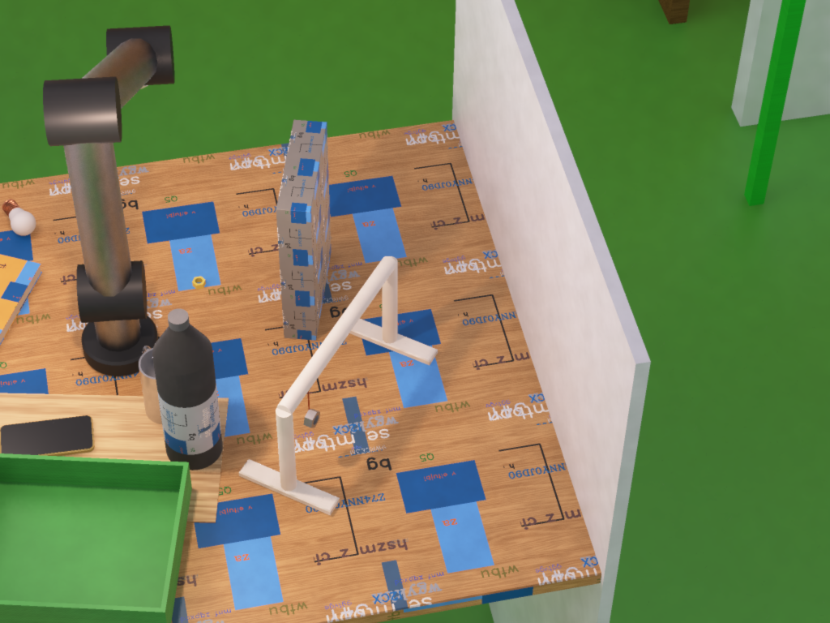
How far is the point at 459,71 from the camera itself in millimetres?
3399

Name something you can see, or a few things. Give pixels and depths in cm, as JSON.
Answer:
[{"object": "bulb", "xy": [19, 218], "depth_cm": 330.2}, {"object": "nut", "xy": [311, 418], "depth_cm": 293.1}]

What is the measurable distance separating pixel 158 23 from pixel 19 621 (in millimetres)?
2625

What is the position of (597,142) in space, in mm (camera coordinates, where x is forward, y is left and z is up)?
(4855, -455, 421)

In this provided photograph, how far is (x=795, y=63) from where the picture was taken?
476.5 cm

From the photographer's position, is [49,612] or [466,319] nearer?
[49,612]

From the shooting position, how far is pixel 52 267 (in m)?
3.28

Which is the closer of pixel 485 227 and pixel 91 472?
pixel 91 472

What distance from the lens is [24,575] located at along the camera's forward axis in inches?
113.14

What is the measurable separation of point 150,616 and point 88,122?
0.70 metres

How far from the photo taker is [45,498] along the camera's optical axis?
2965mm

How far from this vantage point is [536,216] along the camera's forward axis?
296.0 cm

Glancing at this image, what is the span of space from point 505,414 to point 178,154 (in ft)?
6.40

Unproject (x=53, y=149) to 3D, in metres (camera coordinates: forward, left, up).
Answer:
(4.819, 0.894, 0.399)

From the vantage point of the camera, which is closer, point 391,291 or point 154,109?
point 391,291

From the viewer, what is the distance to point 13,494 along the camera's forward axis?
9.743ft

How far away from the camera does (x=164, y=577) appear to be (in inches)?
113.13

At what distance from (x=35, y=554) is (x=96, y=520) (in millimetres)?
105
